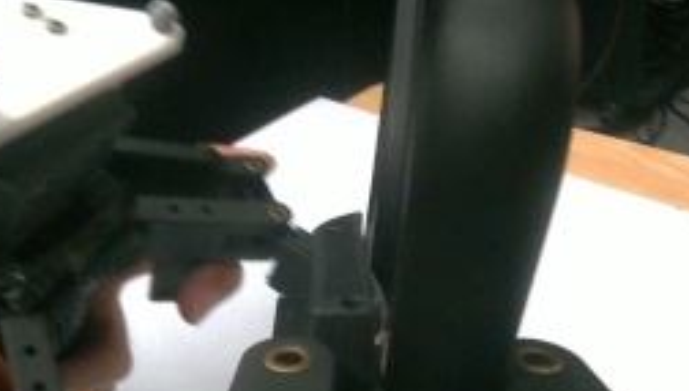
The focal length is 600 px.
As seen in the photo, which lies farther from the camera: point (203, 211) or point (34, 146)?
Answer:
point (203, 211)
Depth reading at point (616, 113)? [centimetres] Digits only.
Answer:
165.4
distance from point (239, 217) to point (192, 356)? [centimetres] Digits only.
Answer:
22.3
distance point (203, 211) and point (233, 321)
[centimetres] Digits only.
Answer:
22.9
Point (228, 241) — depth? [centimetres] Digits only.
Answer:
18.9
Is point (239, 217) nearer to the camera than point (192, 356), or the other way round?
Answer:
point (239, 217)
